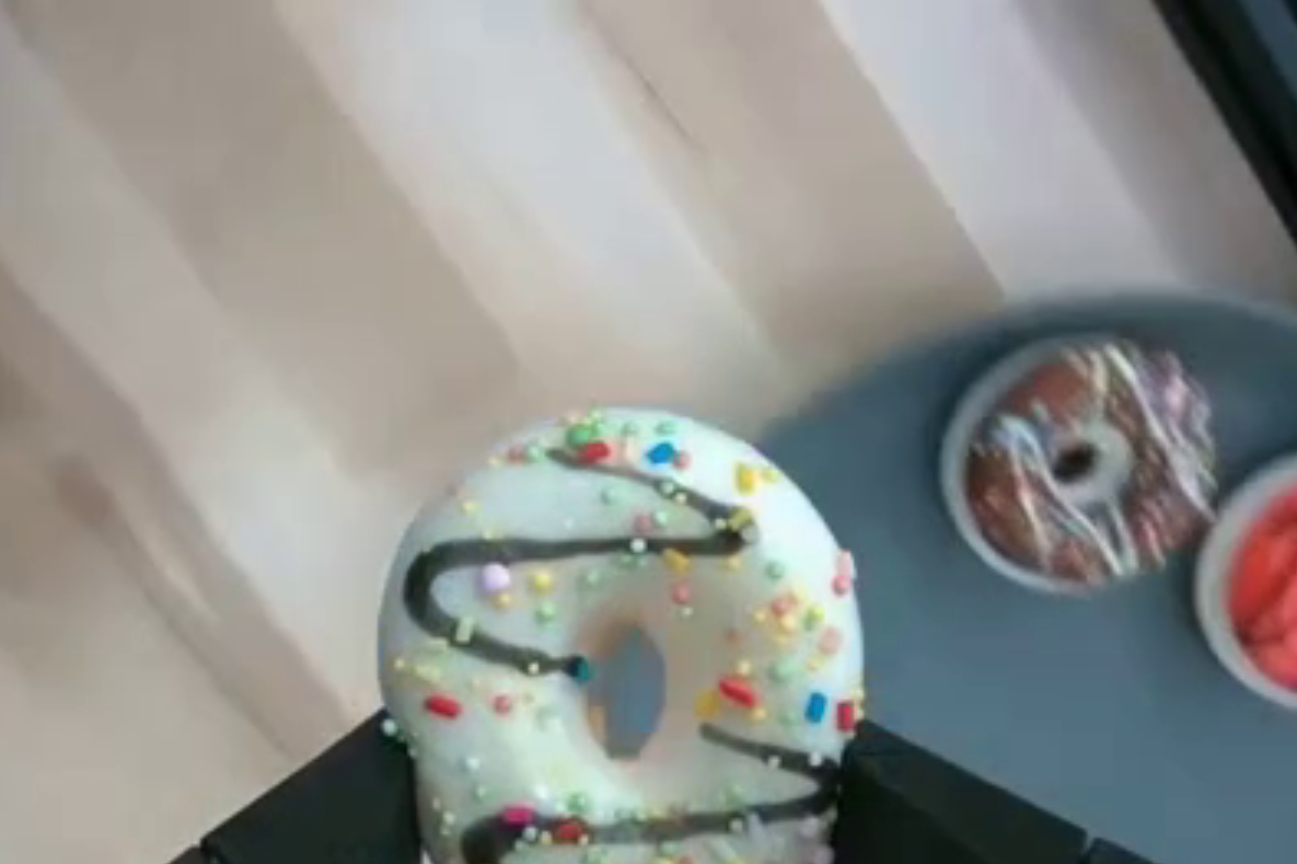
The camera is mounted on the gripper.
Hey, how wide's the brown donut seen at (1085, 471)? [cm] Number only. 4.7
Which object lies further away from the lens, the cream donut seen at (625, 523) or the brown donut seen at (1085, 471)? brown donut
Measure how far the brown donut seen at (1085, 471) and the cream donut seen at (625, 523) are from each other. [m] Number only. 0.148
